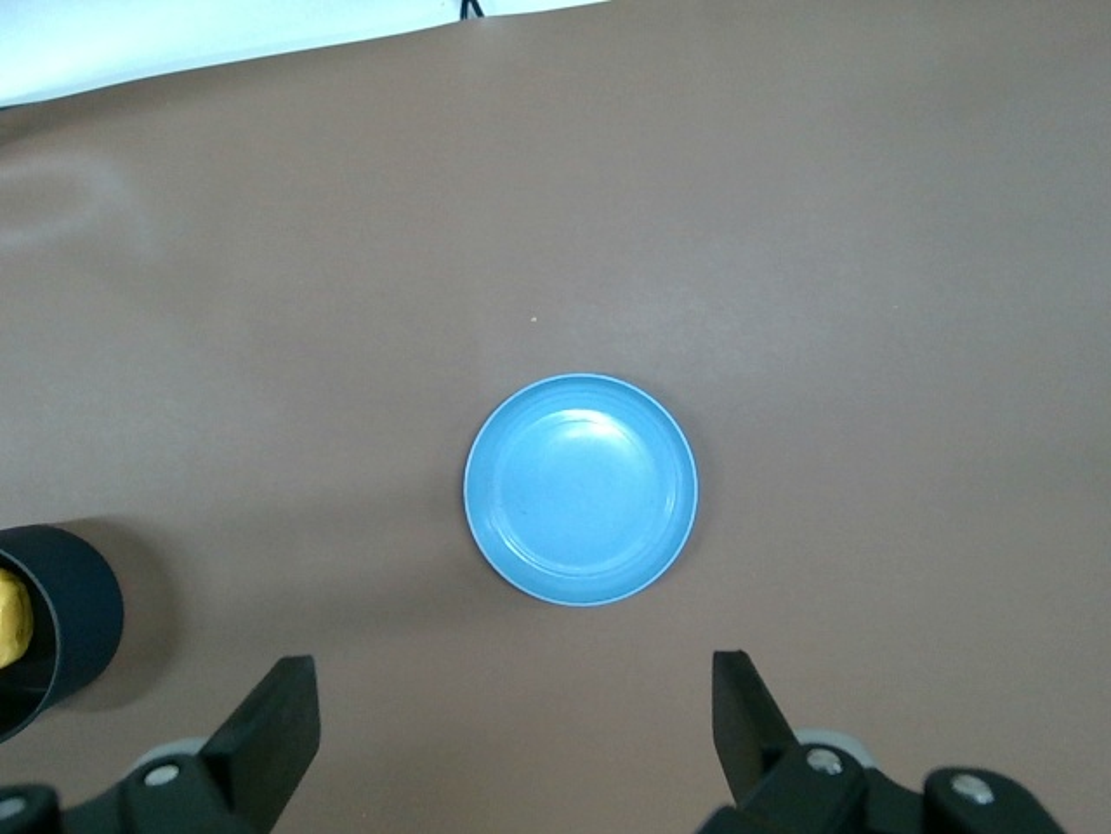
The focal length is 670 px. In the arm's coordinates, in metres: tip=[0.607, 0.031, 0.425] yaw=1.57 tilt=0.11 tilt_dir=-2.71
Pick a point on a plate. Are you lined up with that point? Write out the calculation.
Plate: at (580, 478)
Spot straight below the gripper: (565, 480)
Error right in the picture ~ 0.013 m
Error up in the picture ~ 0.001 m
Picture right, in the arm's axes = (cos(yaw), sin(yaw)) = (cos(1.57), sin(1.57)) = (0.001, 1.000)
Picture up, in the arm's axes = (-sin(yaw), cos(yaw)) = (-1.000, 0.001)
Move = error right * picture right + error up * picture up = 0.013 * (0.001, 1.000) + 0.001 * (-1.000, 0.001) = (-0.001, 0.013) m
Goal = tip + move = (0.607, 0.031) + (-0.001, 0.013) = (0.606, 0.044) m
Distance to move = sqrt((-0.001)**2 + 0.013**2) = 0.013 m
Lined up (within 0.02 m)? 0.013 < 0.02, so yes
